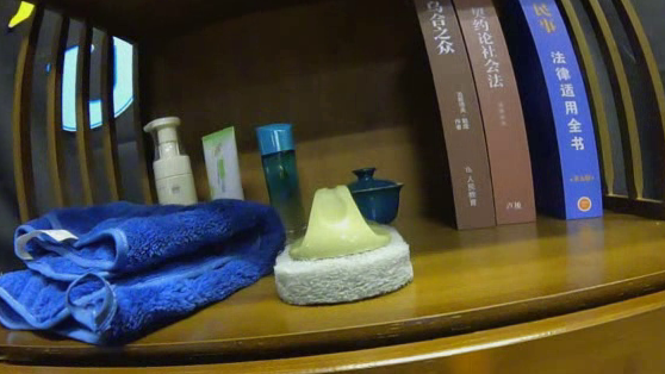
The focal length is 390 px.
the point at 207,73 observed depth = 52.3 centimetres
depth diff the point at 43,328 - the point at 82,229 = -9.6 centimetres
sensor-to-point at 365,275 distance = 17.8 centimetres
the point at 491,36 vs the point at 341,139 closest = The point at 491,36
